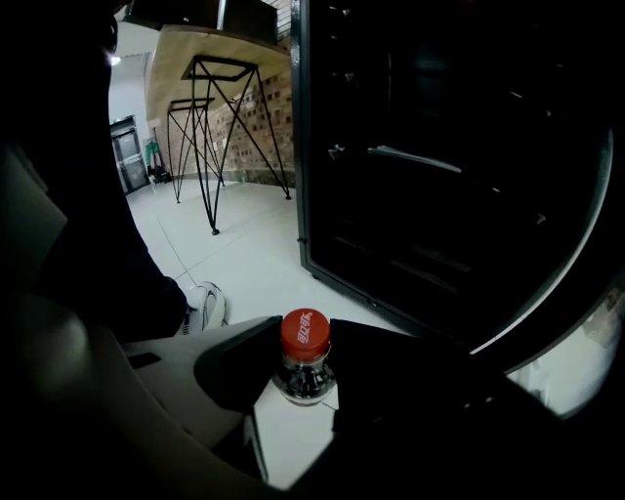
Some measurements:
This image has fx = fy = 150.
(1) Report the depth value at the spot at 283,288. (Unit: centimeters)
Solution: Close to 33.3 centimetres.
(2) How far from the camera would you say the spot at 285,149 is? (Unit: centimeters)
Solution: Somewhere near 87.2 centimetres.
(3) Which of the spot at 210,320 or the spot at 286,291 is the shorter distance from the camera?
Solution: The spot at 210,320 is closer.
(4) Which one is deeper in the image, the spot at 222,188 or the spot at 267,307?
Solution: The farther one is the spot at 222,188.
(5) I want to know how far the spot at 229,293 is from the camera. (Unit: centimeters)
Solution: I'd say 31.9 centimetres.
